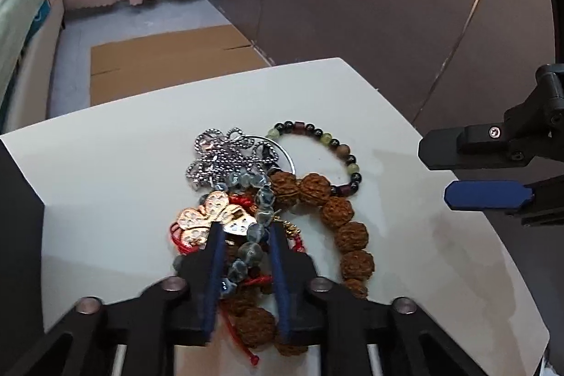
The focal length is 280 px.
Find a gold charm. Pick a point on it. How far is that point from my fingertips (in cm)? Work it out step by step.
Where the fingertips would meet: at (244, 230), depth: about 13.1 cm
Gold charm: at (195, 222), depth: about 12.8 cm
Forward = object depth - fingertip depth = 12.8 - 13.1 = -0.3 cm
Right of the fingertips: about -2.3 cm
Down from the fingertips: about -0.5 cm
Distance = sqrt(forward^2 + right^2 + down^2) = sqrt((-0.3)^2 + (-2.3)^2 + (-0.5)^2) = 2.4 cm
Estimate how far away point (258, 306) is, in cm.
11.6
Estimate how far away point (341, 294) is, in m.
0.07
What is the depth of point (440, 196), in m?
0.17
